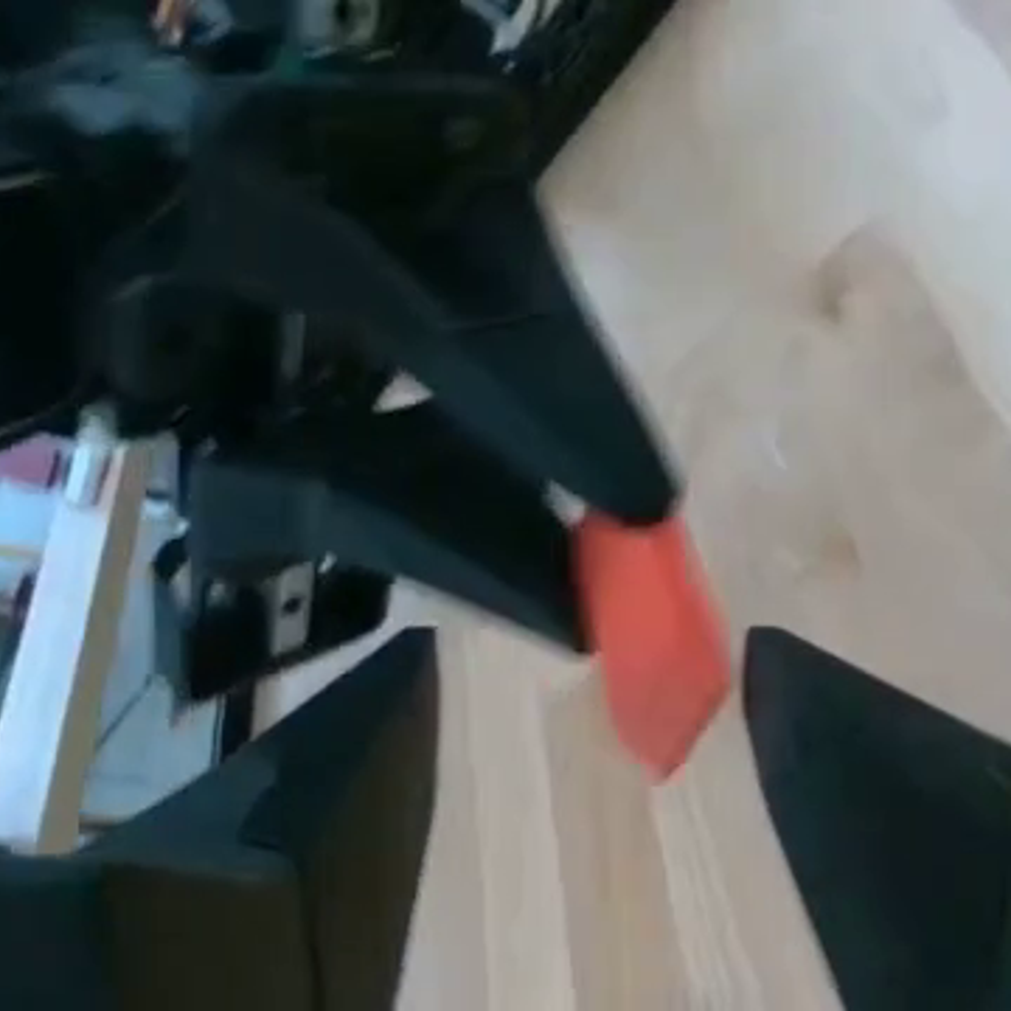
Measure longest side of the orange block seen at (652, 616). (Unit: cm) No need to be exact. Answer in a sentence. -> At its longest, the orange block seen at (652, 616) measures roughly 3 centimetres.
